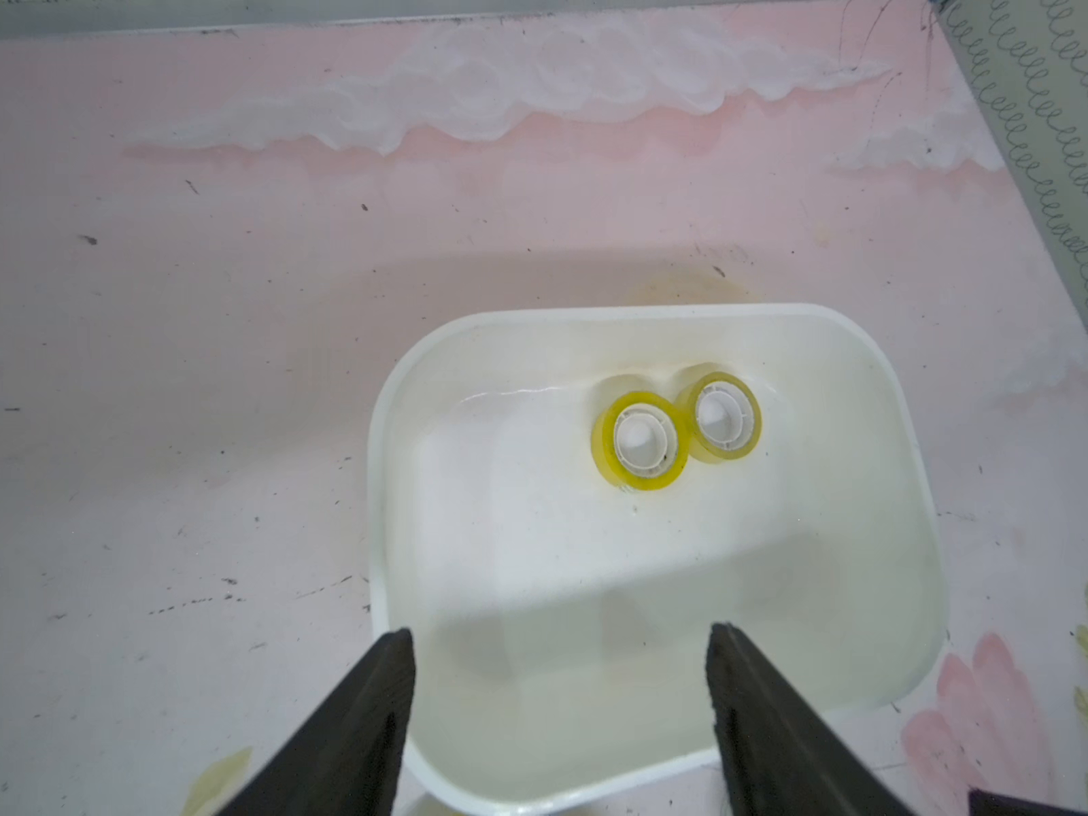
<question>How wide does the hand have to open to take the yellow roll seen at (x=639, y=429)? Use centimeters. Tell me briefly.</question>
<answer>Close to 5.2 centimeters.</answer>
